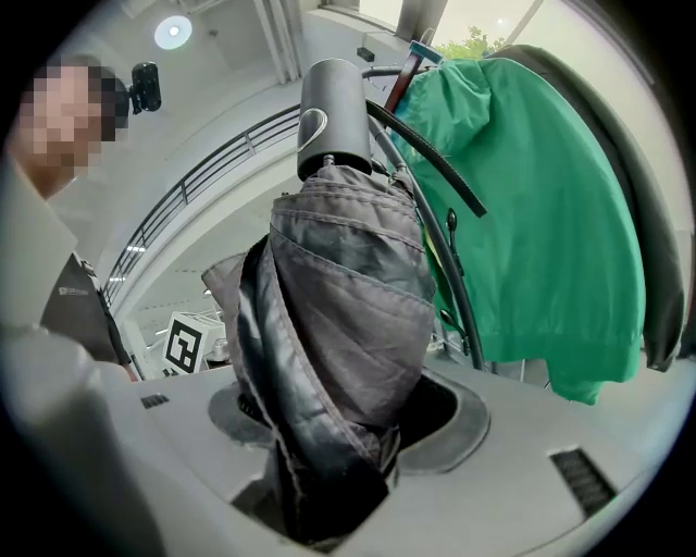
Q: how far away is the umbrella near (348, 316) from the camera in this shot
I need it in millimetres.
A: 71
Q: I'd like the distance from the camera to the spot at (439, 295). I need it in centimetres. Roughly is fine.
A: 46
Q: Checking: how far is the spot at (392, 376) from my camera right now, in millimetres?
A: 74
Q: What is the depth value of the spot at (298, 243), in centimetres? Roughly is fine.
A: 8
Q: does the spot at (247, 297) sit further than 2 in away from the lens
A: yes
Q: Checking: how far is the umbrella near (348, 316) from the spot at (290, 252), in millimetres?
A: 40
